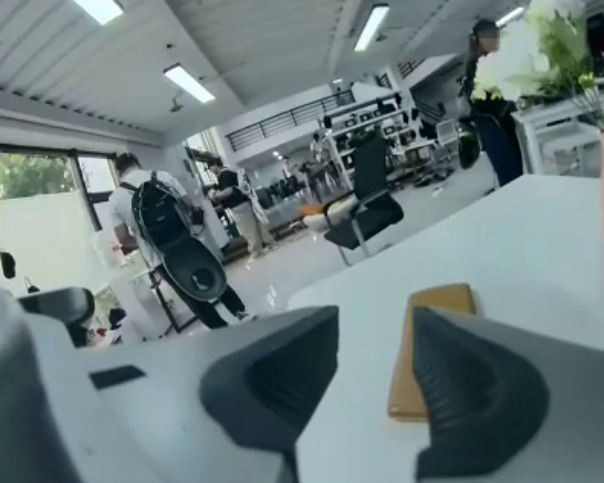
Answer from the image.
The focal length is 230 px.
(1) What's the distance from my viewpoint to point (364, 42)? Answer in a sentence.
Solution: The distance between the lens and point (364, 42) is 257 centimetres.
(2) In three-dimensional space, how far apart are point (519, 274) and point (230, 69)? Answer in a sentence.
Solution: The Euclidean distance from point (519, 274) to point (230, 69) measures 412 centimetres.
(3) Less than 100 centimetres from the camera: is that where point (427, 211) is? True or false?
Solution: False
